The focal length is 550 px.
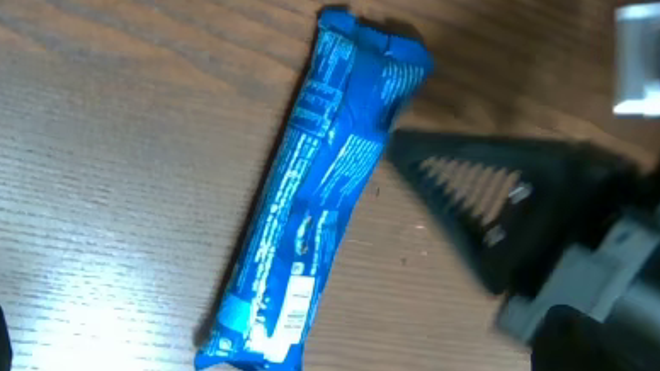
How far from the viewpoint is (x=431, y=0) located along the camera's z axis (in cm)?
29.8

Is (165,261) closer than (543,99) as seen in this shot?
Yes

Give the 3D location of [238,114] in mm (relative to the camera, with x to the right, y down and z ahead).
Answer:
(-47, -36, 277)

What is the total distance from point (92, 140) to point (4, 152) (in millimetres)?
40

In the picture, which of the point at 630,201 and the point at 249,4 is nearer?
the point at 630,201

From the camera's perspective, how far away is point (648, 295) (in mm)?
209

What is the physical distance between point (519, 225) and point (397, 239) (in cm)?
11.4

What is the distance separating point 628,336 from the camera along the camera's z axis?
218mm

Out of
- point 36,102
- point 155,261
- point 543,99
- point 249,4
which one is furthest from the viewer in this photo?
point 543,99

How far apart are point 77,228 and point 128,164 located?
0.041 meters

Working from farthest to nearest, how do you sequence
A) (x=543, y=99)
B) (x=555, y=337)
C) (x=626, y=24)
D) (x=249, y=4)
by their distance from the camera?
(x=543, y=99), (x=249, y=4), (x=626, y=24), (x=555, y=337)

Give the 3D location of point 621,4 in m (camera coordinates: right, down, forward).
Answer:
(0.176, -0.110, 0.346)

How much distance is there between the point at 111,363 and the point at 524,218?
8.63 inches

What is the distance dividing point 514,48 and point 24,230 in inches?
11.11

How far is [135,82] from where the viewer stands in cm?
25.2

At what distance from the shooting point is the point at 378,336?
0.351 meters

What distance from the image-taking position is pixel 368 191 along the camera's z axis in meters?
0.318

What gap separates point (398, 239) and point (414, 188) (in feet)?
0.280

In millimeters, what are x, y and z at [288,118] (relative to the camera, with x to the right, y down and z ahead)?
(-22, -35, 287)

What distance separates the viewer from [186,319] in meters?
0.300

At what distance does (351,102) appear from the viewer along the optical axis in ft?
0.906

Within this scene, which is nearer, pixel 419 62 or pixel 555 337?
pixel 555 337

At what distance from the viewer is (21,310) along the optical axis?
265 millimetres
